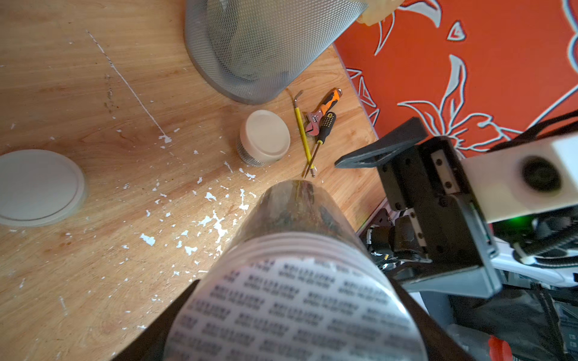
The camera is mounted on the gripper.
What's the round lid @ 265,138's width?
Around 3.0 inches.
